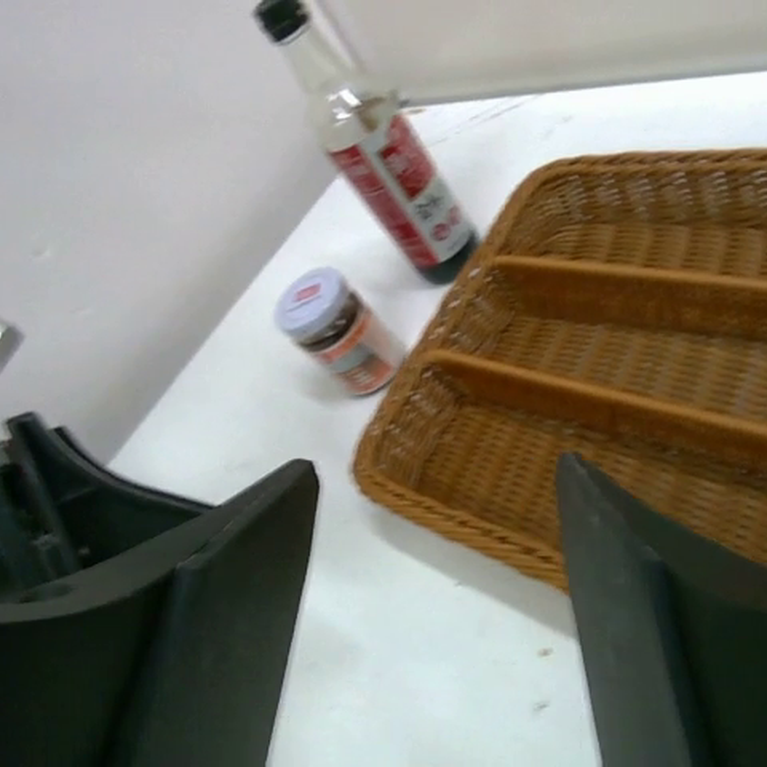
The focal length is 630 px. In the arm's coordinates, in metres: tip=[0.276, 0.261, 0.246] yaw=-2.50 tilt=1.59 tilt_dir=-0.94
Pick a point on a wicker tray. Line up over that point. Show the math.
Wicker tray: pixel (729, 326)
Spot straight below the gripper: (664, 700)
Gap right in the image: about 0.087 m
Gap up in the image: about 0.190 m
Image right, in the arm's axes = (cos(yaw), sin(yaw)) = (cos(-2.50), sin(-2.50)) = (-0.801, -0.598)
Image up, in the arm's axes = (-sin(yaw), cos(yaw)) = (0.598, -0.801)
Move = gap right * image right + gap up * image up = 0.087 * (-0.801, -0.598) + 0.190 * (0.598, -0.801) = (0.044, -0.204) m
Goal = tip + move = (0.276, 0.261) + (0.044, -0.204) = (0.320, 0.057) m
Length of the move = sqrt(0.044^2 + (-0.204)^2) = 0.209 m
Lined up before moving (within 0.02 m)? 0.209 >= 0.02, so no
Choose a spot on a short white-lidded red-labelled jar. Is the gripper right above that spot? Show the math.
Short white-lidded red-labelled jar: pixel (320, 312)
Spot straight below the gripper: (664, 700)
Gap right in the image: about -0.168 m
Gap up in the image: about 0.260 m
Image right, in the arm's axes = (cos(yaw), sin(yaw)) = (cos(-2.50), sin(-2.50)) = (-0.801, -0.598)
Image up, in the arm's axes = (-sin(yaw), cos(yaw)) = (0.598, -0.801)
Move = gap right * image right + gap up * image up = -0.168 * (-0.801, -0.598) + 0.260 * (0.598, -0.801) = (0.290, -0.108) m
Goal = tip + move = (0.276, 0.261) + (0.290, -0.108) = (0.566, 0.153) m
Length of the move = sqrt(0.290^2 + (-0.108)^2) = 0.309 m
Lined up (within 0.02 m)? 0.309 >= 0.02, so no
